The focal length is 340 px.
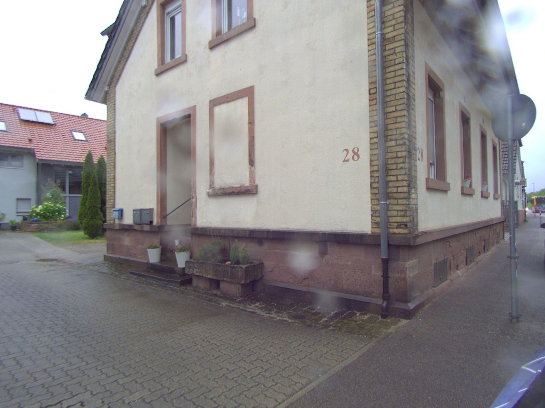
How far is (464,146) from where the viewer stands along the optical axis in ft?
28.8

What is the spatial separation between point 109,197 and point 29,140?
19.9m

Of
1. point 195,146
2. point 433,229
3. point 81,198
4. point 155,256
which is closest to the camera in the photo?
point 433,229

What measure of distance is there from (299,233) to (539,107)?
11.8 ft

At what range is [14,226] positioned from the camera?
2085 cm

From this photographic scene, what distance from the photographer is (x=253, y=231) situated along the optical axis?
6474mm

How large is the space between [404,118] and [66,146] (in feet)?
92.7

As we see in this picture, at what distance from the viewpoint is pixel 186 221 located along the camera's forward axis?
922 centimetres

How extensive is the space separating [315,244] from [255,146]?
223 centimetres

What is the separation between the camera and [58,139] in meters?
26.5

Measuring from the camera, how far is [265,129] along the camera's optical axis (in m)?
6.41

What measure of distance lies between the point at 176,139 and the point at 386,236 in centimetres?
641

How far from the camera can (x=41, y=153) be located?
24032 mm

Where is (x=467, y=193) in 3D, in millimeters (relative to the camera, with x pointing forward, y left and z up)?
(8180, -4626, 250)

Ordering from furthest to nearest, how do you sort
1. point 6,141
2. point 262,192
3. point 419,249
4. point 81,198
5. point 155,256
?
1. point 6,141
2. point 81,198
3. point 155,256
4. point 262,192
5. point 419,249

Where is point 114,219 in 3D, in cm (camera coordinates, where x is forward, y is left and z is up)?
(1019, 482, -47)

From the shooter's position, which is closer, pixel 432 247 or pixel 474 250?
pixel 432 247

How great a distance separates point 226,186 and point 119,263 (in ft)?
15.8

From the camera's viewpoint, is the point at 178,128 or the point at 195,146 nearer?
the point at 195,146

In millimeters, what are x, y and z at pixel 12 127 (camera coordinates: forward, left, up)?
(25191, 19913, 5649)

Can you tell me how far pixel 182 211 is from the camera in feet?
30.3

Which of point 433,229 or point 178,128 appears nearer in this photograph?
point 433,229

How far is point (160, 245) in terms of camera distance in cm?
843
